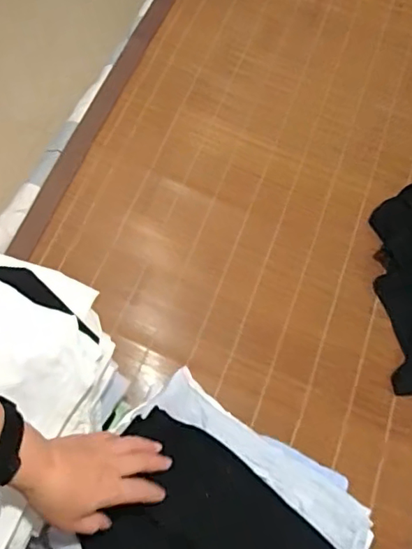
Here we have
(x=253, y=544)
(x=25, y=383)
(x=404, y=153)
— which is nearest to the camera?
(x=25, y=383)

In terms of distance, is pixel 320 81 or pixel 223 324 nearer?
pixel 223 324

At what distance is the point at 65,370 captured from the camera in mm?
569

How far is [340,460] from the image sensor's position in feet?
2.996

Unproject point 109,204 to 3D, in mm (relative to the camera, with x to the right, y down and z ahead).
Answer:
(-181, -132, 958)

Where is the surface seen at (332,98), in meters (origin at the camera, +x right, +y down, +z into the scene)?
(0.252, -0.371, 1.140)

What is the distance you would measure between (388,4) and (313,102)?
13.20 inches

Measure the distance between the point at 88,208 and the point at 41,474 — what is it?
578mm

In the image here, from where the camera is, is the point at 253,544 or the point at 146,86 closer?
the point at 253,544

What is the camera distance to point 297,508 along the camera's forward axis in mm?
622

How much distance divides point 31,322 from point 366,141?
2.639 ft

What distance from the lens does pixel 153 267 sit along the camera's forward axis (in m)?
0.939

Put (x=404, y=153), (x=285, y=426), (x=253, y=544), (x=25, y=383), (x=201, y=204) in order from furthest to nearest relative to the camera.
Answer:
(x=404, y=153)
(x=201, y=204)
(x=285, y=426)
(x=253, y=544)
(x=25, y=383)

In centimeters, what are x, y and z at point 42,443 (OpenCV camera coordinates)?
(-14.3, 14.3, 46.0)

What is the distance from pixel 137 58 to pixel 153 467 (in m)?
0.810

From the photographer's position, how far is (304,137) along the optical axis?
1092 mm

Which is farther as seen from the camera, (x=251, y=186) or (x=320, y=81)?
(x=320, y=81)

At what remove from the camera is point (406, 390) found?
940mm

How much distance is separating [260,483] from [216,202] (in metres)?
0.522

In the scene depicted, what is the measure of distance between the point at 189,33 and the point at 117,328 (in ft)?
2.187

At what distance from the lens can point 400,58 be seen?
119.4 centimetres

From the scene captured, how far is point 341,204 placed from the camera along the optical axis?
1042 millimetres

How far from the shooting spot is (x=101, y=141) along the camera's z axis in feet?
3.220
